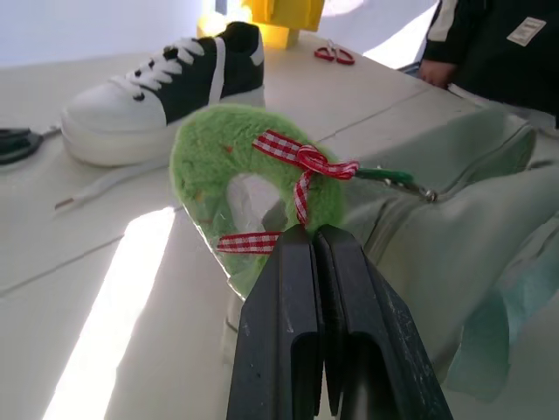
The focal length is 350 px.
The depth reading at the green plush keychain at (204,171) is 119 millimetres.
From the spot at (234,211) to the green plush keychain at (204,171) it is 19 millimetres.
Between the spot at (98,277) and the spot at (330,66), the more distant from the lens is the spot at (330,66).
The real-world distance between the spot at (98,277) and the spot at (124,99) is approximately 173 millimetres.
